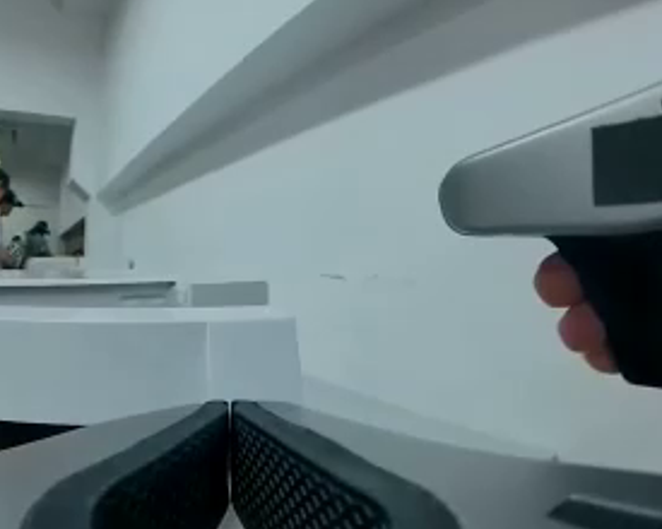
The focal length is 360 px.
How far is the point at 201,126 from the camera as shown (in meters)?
1.116

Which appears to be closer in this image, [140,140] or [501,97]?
[501,97]

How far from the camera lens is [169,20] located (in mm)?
1094

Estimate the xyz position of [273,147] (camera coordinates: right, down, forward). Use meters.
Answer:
(-0.144, -0.310, 0.923)

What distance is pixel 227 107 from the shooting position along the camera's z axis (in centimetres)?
98.6

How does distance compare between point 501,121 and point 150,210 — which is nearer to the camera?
point 501,121

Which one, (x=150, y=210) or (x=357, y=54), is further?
(x=150, y=210)

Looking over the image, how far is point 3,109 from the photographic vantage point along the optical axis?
1707 mm

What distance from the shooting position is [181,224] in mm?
1379

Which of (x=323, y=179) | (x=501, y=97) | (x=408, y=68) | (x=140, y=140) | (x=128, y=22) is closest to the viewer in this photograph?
(x=501, y=97)

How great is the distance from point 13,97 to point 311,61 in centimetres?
247.0

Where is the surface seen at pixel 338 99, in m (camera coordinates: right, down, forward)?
(0.027, -0.354, 0.749)

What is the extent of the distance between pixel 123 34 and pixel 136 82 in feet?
2.168

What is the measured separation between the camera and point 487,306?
1.831 ft

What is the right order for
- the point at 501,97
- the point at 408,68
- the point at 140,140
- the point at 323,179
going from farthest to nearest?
the point at 140,140, the point at 323,179, the point at 408,68, the point at 501,97

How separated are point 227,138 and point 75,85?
2.038 metres

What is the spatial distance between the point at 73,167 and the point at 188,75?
6.087 feet

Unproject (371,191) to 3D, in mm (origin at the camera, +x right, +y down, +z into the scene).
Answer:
(81, -139, 702)

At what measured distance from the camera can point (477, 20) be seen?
519 mm

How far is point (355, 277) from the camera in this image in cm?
74.1

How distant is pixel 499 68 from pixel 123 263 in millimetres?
2040

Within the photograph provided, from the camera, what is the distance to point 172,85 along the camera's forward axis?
1.047 metres

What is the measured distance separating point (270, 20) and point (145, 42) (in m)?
1.103
